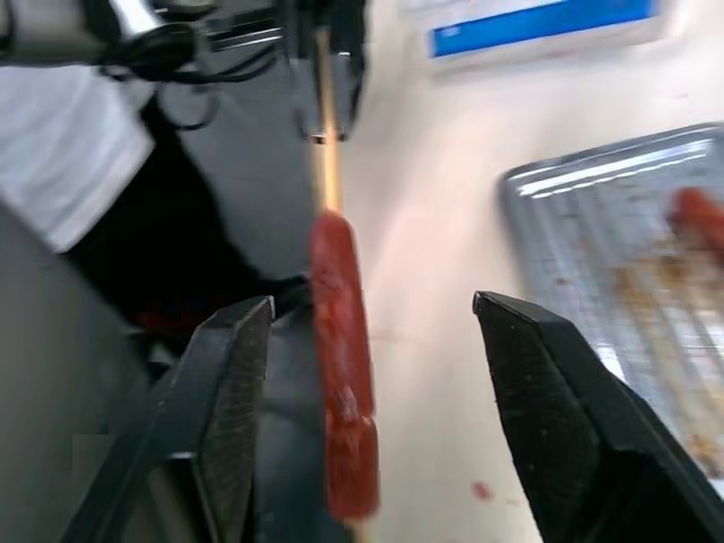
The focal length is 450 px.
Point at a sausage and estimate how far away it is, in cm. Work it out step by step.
Pixel: (341, 325)
Edges: (322, 367), (370, 364)
Size in pixels = sqrt((370 - 322)**2 + (367 - 364)**2) = 48 px
True size ~ 1.2 cm
Distance from the camera = focal length * true size / size in pixels = 450 * 1.2 / 48 = 11.2 cm
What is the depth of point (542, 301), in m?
0.250
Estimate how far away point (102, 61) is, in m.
0.314
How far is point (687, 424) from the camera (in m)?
0.197
